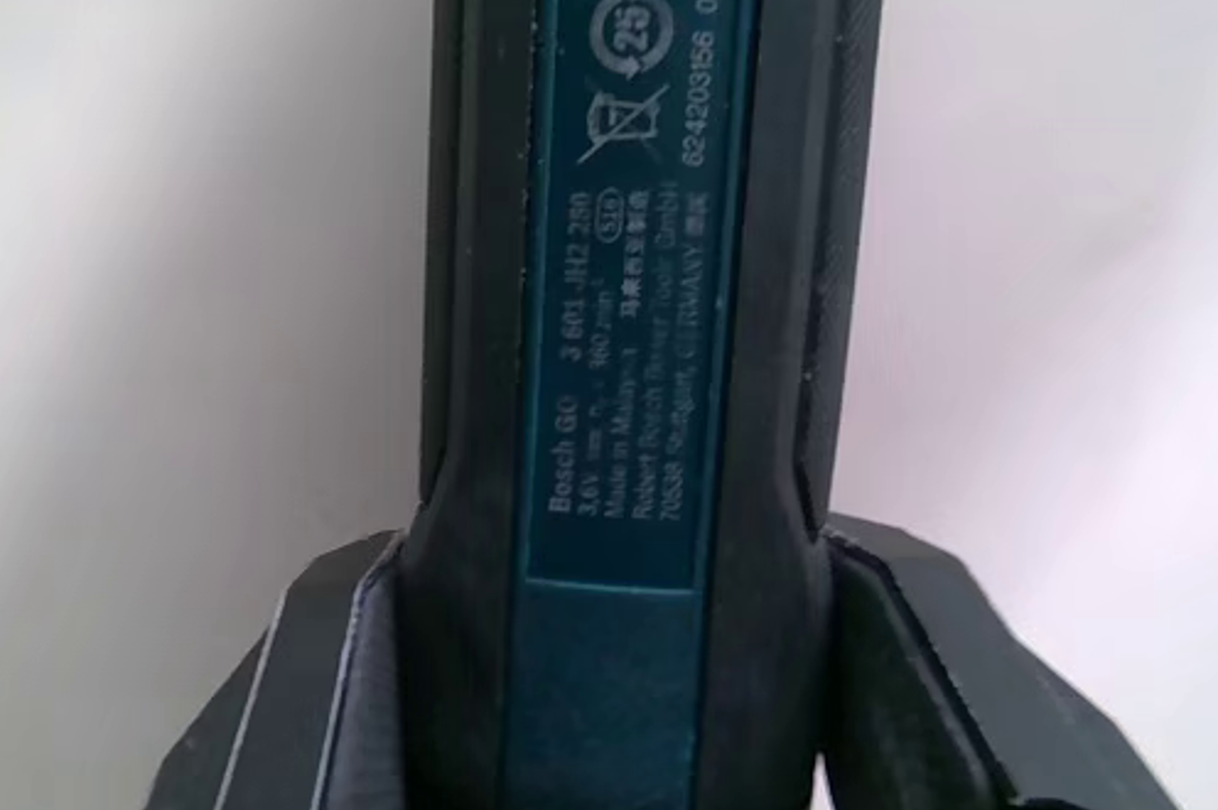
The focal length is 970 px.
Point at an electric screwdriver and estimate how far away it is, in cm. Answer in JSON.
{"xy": [654, 77], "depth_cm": 6.3}
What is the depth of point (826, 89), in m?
0.066
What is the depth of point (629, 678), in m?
0.071
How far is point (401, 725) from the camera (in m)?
0.078
